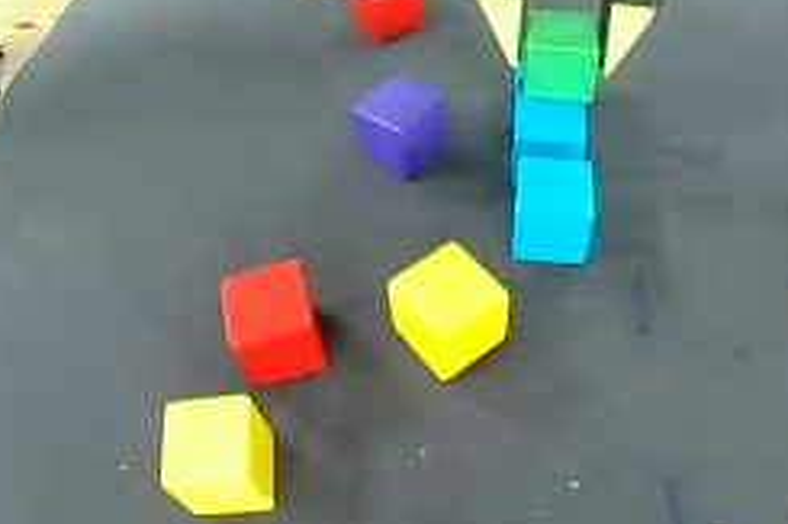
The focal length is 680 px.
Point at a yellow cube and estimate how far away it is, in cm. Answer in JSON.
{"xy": [445, 300], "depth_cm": 22.9}
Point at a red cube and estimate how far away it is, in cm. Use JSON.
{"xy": [265, 307], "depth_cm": 22.7}
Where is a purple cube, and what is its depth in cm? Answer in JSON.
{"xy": [403, 117], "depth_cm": 28.1}
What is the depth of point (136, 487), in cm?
22.0
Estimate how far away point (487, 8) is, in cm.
26.4
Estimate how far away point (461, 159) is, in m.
0.309
